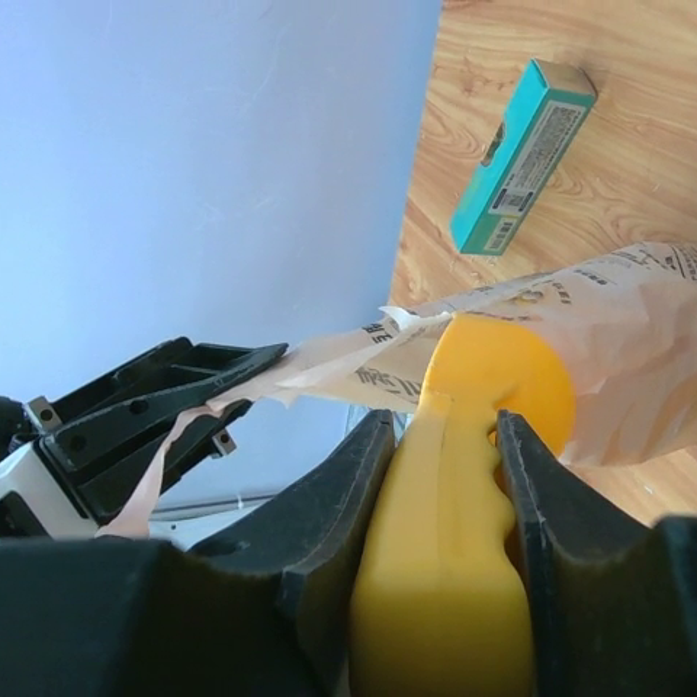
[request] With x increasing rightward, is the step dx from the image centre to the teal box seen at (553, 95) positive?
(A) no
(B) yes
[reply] B
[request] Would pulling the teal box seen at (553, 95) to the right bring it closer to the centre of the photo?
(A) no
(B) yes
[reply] A
